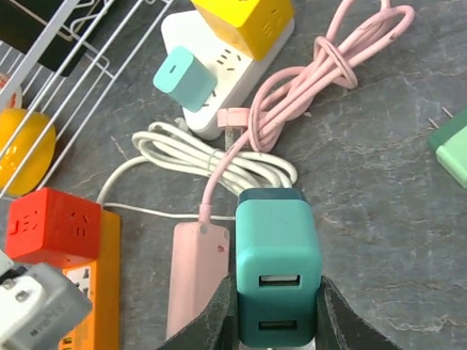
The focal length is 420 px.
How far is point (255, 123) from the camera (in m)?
0.354
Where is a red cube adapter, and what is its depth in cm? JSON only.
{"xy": [52, 225], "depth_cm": 37.2}
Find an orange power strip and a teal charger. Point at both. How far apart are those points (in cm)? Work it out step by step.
Orange power strip: pixel (93, 340), depth ≈ 39.1 cm
Teal charger: pixel (278, 244), depth ≈ 12.5 cm
Gap in the image plane ≈ 20.6 cm
Depth gap = 39.1 - 12.5 = 26.6 cm
Distance = √(gap in the image plane² + depth gap²) = √(20.6² + 26.6²) = 33.6 cm
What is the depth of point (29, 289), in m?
0.209
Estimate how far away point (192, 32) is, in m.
0.415
